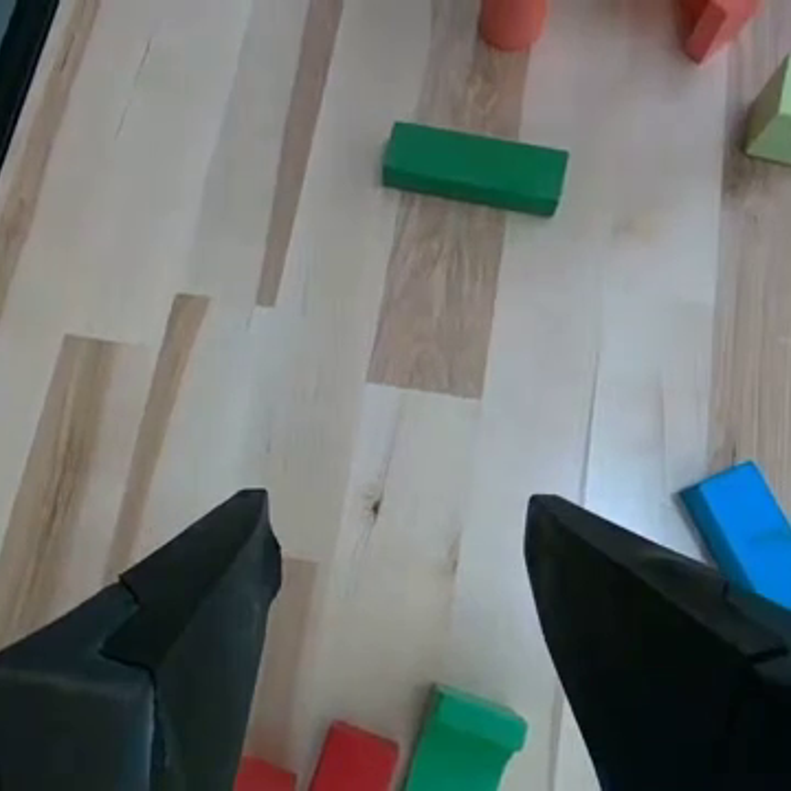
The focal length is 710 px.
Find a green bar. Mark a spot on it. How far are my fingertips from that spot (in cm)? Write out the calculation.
Where the fingertips would meet: at (405, 521), depth ≈ 10.9 cm
Green bar: at (444, 163), depth ≈ 29.6 cm
Forward = object depth - fingertip depth = 29.6 - 10.9 = 18.7 cm
Right of the fingertips ≈ 3.5 cm
Down from the fingertips ≈ -11.7 cm
Total distance = sqrt(forward^2 + right^2 + down^2) = sqrt(18.7^2 + 3.5^2 + (-11.7)^2) = 22.3 cm
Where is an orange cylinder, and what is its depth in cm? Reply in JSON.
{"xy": [513, 36], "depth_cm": 31.6}
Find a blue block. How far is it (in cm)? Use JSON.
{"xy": [732, 506], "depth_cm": 25.0}
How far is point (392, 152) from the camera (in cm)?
29.8
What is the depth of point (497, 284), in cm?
29.4
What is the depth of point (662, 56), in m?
0.317
